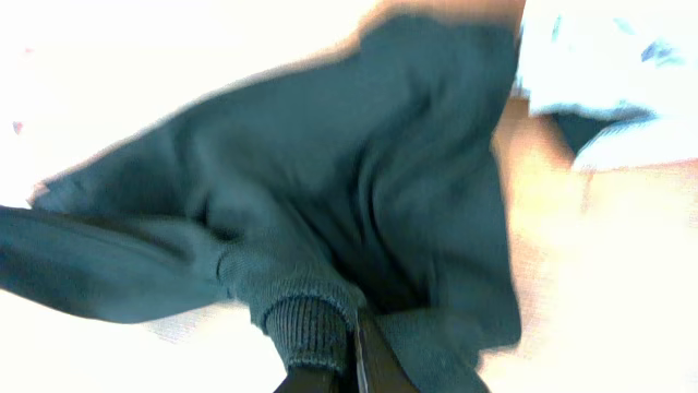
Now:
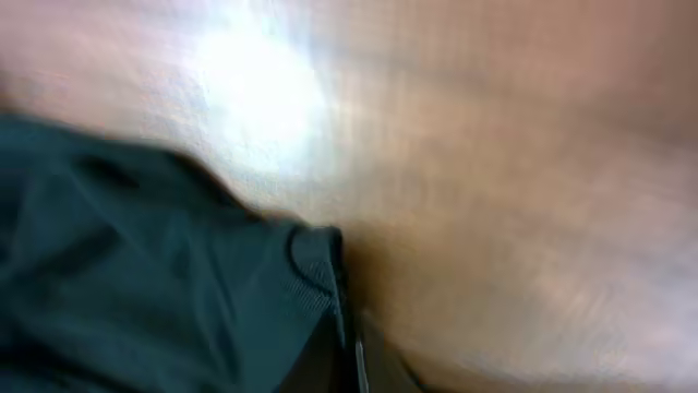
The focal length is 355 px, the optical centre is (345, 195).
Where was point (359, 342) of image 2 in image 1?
on the gripper
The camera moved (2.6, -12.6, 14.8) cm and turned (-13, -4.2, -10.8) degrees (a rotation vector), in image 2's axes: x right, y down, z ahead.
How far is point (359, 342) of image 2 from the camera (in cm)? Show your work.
Match in image 1: it moves with the camera, so can't triangulate
Depth ~ 7.1 cm
